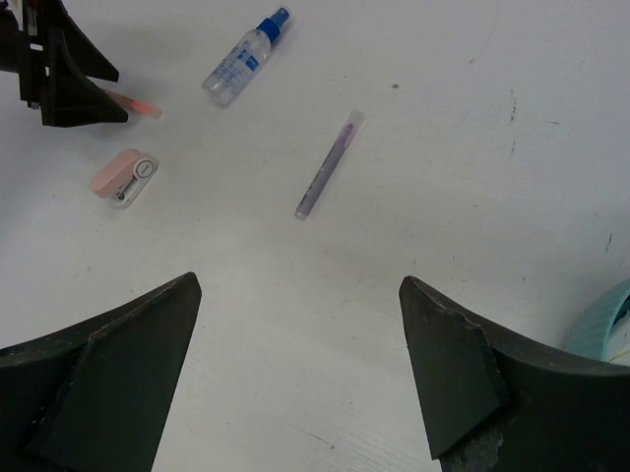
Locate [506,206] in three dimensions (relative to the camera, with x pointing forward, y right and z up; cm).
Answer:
(31.3, 15.6, 2.9)

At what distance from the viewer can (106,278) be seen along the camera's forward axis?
40.7 cm

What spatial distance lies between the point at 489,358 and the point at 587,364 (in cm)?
1.7

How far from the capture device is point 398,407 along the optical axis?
0.289 metres

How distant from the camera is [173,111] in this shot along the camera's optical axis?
0.457 meters

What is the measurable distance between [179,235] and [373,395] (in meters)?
0.245

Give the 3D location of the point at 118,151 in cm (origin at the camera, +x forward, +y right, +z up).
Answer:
(46.3, -23.8, 10.9)

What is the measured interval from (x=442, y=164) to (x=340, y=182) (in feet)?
0.304

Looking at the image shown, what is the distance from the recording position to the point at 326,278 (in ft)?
1.106

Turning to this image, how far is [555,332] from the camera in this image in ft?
0.900

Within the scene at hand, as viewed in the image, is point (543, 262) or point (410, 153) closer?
point (543, 262)

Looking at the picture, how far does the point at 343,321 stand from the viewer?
32.1 centimetres

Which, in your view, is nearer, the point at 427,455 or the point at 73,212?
the point at 427,455

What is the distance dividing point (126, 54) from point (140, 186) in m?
0.222

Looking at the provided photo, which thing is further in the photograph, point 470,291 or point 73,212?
point 73,212

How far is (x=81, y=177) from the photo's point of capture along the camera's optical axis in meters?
0.468

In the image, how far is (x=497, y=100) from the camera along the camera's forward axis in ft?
1.129

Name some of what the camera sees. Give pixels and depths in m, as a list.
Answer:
- bottle [244,59]: 0.425 m
- purple pen [327,165]: 0.365 m
- eraser [124,177]: 0.410 m
- orange marker [133,101]: 0.476 m
